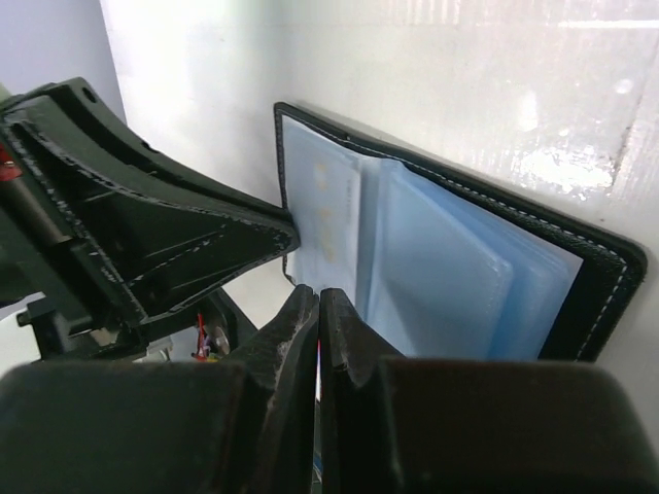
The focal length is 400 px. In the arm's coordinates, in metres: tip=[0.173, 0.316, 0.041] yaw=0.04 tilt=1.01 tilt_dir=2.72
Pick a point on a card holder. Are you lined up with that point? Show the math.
Card holder: pixel (458, 268)
Going straight down, the gripper lands at: (373, 278)
Offset right in the picture: about 0.038 m
Offset up in the picture: about 0.024 m
Picture right, in the arm's axes = (cos(yaw), sin(yaw)) = (cos(0.04), sin(0.04)) = (0.999, 0.040)
Picture up, in the arm's axes = (-sin(yaw), cos(yaw)) = (-0.040, 0.999)
Move = offset right * picture right + offset up * picture up = 0.038 * (0.999, 0.040) + 0.024 * (-0.040, 0.999) = (0.037, 0.025) m
Target = tip + move = (0.173, 0.316) + (0.037, 0.025) = (0.210, 0.341) m
Length of the move = sqrt(0.037^2 + 0.025^2) = 0.045 m
Lined up (within 0.02 m)? 0.045 >= 0.02, so no
